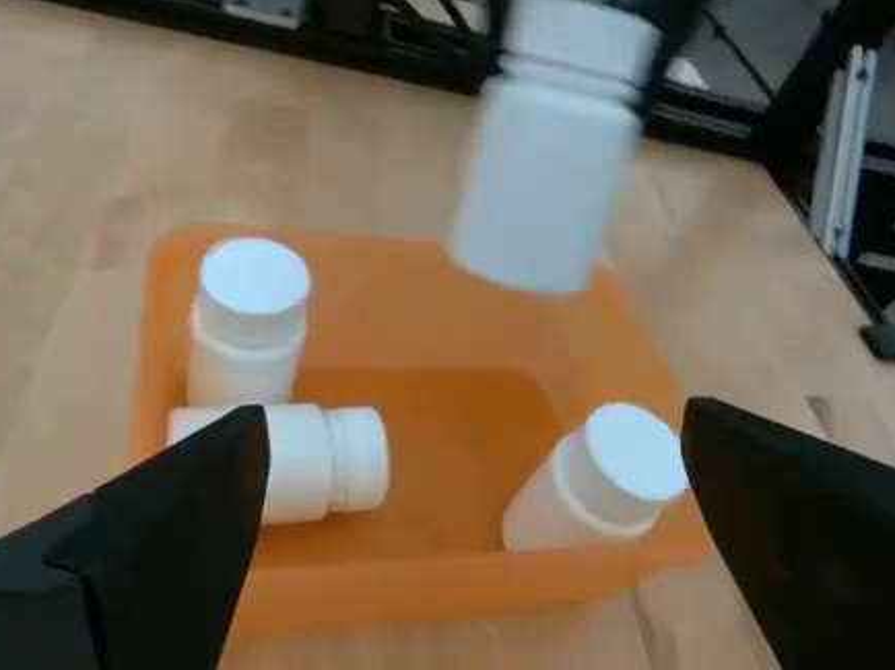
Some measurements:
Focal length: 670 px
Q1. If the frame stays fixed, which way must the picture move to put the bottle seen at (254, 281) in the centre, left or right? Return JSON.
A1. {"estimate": "right"}

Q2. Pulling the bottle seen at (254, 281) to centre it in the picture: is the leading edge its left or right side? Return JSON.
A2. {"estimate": "right"}

